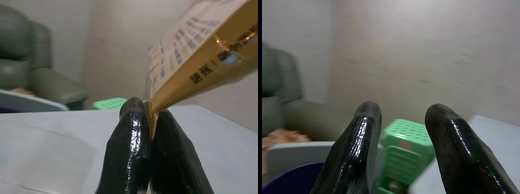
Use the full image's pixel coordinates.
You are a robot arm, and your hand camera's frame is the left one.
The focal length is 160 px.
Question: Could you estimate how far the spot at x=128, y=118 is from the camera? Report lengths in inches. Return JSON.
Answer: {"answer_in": 2.6}

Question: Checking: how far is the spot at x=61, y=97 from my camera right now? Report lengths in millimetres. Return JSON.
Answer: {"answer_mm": 867}

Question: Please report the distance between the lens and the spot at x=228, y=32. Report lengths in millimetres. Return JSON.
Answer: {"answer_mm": 58}

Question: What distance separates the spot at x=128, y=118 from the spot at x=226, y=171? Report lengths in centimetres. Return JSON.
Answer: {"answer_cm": 32.9}

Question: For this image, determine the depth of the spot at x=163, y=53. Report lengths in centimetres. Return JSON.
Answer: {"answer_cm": 9.8}

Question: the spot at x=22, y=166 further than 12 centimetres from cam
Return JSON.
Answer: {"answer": true}

